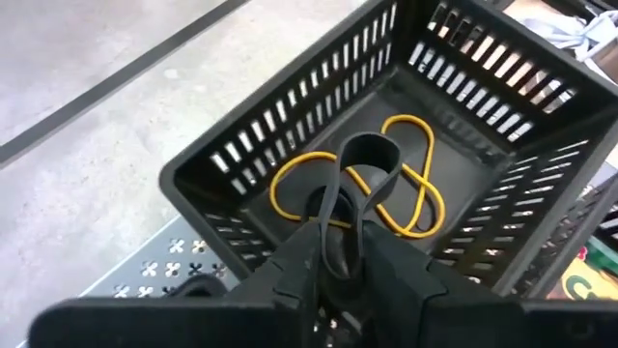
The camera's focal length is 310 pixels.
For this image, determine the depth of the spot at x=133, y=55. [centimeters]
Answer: Looks like 142.7 centimeters.
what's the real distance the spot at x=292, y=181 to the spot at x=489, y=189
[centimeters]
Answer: Straight line: 10.6 centimeters.
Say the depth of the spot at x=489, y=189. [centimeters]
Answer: 16.7 centimeters from the camera.
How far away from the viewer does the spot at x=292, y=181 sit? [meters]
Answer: Approximately 0.165 meters.
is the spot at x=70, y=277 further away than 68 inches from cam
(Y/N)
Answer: N
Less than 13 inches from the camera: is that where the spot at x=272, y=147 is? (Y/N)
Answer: Y
